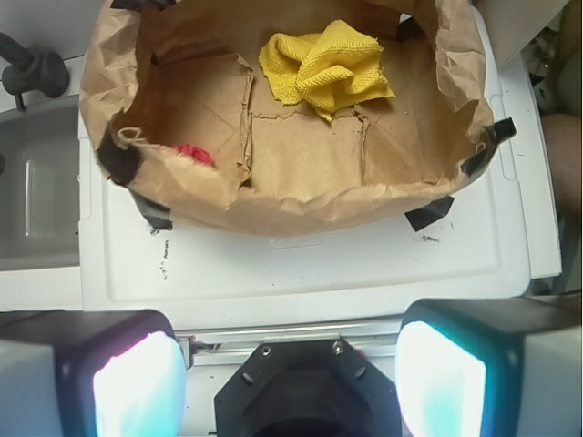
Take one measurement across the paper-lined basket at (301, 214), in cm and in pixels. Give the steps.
Real span: about 23.3 cm
Edge pixels: (83, 117), (493, 117)
Apparent span = 493 - 83 = 410 px
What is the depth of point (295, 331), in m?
0.260
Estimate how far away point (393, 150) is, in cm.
26.9
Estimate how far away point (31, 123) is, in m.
0.326
